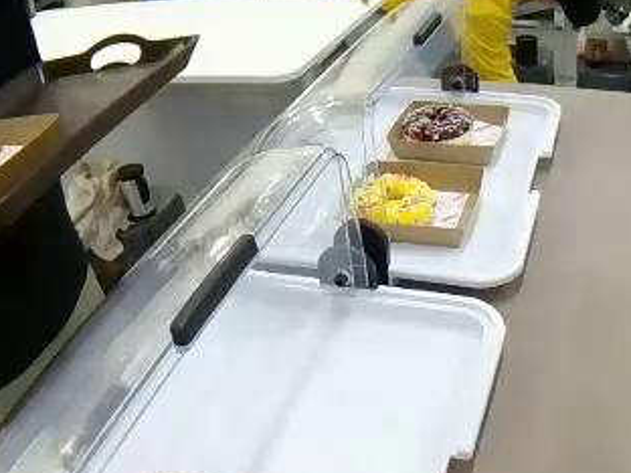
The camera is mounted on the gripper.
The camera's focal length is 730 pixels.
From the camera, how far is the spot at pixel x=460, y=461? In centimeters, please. About 53.0 centimeters.
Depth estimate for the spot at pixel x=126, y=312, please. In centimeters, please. Around 46.3 centimeters.
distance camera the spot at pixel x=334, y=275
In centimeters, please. About 67.1 centimeters from the camera.
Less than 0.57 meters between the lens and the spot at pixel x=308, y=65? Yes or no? no
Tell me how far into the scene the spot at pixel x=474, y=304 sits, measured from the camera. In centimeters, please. I'd say 63.9 centimeters.
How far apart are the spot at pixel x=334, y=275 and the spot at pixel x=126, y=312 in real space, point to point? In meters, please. I'd say 0.251 meters.
